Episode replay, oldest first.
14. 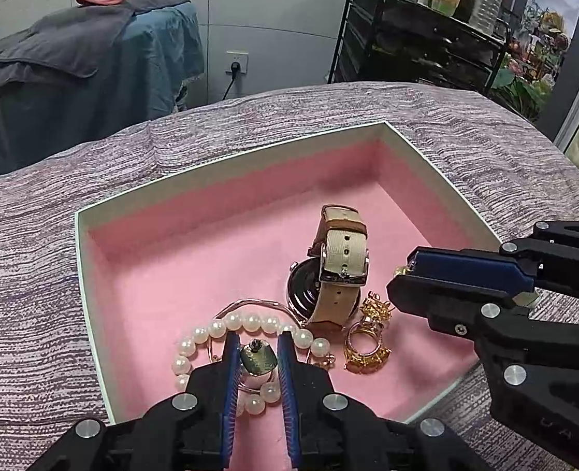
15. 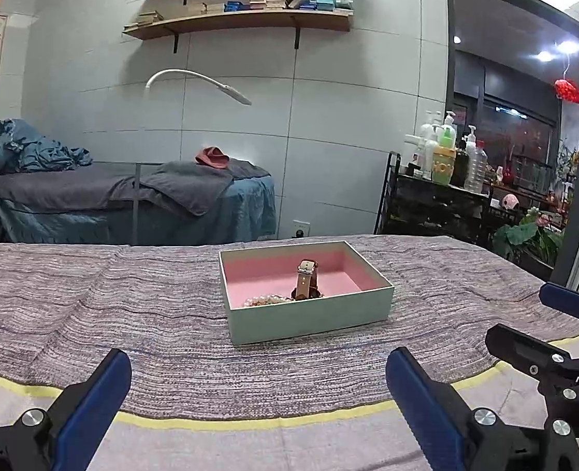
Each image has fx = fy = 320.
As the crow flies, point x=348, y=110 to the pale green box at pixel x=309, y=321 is 127.6 centimetres.
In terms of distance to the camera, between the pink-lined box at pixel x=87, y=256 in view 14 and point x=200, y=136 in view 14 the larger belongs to point x=200, y=136 in view 14.
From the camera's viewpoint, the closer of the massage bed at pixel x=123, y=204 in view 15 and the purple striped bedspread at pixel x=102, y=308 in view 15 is the purple striped bedspread.
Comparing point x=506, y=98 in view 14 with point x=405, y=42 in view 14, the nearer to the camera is point x=405, y=42 in view 14.
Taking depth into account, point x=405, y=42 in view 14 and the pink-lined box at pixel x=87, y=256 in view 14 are 75.4 centimetres apart.
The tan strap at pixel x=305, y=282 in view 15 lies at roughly 39.0 centimetres from the camera.
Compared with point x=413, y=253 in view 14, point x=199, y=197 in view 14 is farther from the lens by 3.0 centimetres.
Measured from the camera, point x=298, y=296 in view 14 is 16.2 centimetres away.
